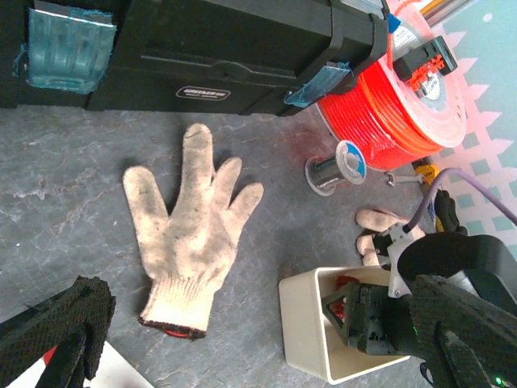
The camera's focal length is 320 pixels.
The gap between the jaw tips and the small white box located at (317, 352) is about 25.6 centimetres.
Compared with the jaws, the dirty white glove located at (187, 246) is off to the left.
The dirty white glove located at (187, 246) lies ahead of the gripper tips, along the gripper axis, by 17.9 centimetres.
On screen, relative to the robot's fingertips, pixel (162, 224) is higher.
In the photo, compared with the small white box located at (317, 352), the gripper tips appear higher.
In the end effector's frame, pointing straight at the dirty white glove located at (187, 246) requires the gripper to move down.
